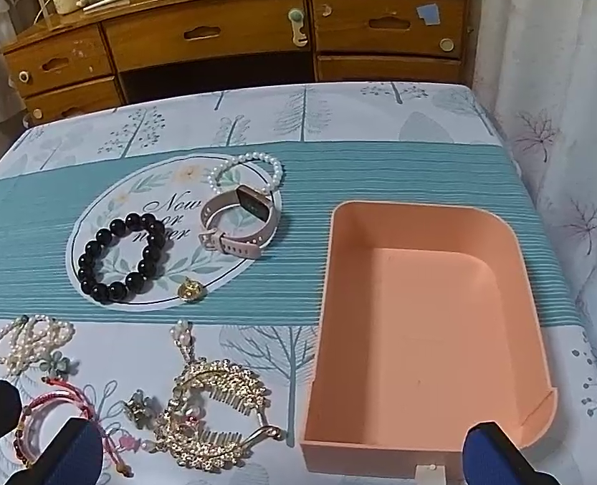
**Which one is farther, camera-wise: the surface at (160, 203) or the surface at (578, 337)?**
surface at (160, 203)

**the depth at the surface at (175, 469) in cm? Digits only.**
22.5

**The surface at (54, 419) vs the surface at (246, 278), which is nearer the lens?**
surface at (54, 419)

**need distance the surface at (188, 50) to the surface at (578, 337)
Use cm. Digits only.**
98.5

**I need to know: is the surface at (188, 50) nearer the camera than the surface at (49, 356) is?**
No

